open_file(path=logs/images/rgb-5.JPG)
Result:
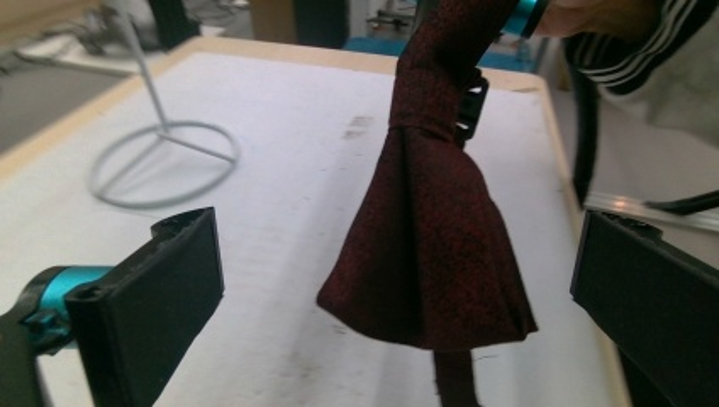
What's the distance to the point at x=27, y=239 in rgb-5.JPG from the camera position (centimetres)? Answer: about 28.9 cm
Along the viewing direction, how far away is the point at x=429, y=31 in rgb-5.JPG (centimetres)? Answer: about 10.9 cm
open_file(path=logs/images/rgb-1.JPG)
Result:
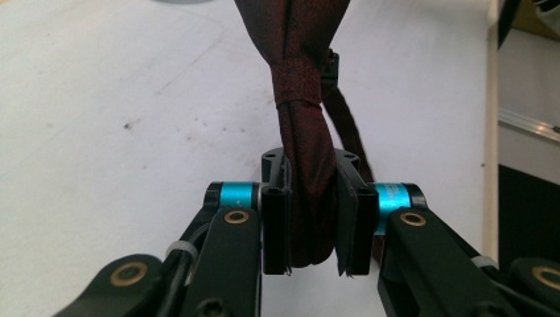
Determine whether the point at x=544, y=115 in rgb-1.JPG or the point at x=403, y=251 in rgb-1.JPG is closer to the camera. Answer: the point at x=403, y=251 in rgb-1.JPG
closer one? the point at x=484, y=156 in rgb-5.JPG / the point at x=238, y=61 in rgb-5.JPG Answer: the point at x=484, y=156 in rgb-5.JPG
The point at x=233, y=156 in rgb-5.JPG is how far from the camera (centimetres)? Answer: about 37.0 cm
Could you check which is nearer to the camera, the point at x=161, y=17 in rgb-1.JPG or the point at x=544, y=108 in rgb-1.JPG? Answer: the point at x=161, y=17 in rgb-1.JPG
